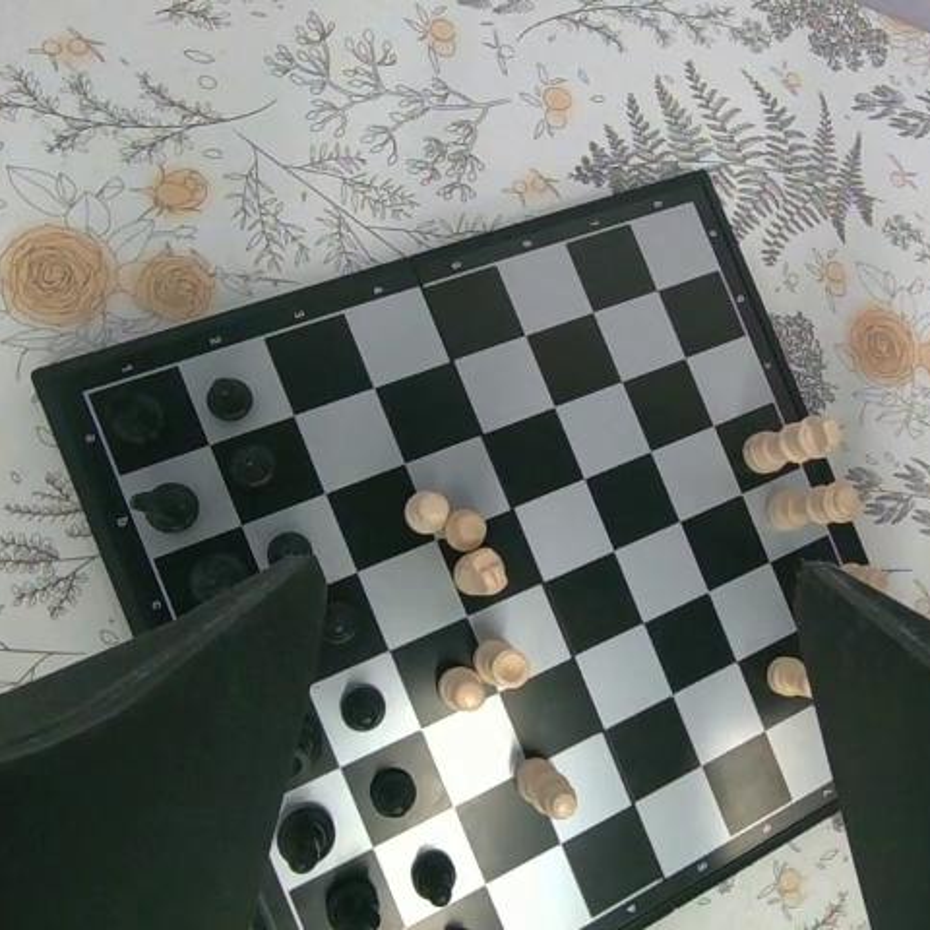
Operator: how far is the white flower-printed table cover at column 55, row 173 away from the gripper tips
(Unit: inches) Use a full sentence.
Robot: The white flower-printed table cover sits 11.3 inches from the gripper's fingertips.
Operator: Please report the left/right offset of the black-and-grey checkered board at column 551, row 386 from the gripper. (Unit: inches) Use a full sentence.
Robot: Laterally, the black-and-grey checkered board lies away from the gripper tips by 0.3 inches to the left.
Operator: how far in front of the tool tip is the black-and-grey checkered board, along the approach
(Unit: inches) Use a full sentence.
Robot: Along the tool axis, the black-and-grey checkered board sits beyond the tool tip by 6.5 inches.
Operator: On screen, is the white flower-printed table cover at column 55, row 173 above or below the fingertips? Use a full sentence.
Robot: The white flower-printed table cover at column 55, row 173 appears above the fingertips in the shot.
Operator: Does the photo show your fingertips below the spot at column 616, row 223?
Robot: Yes.
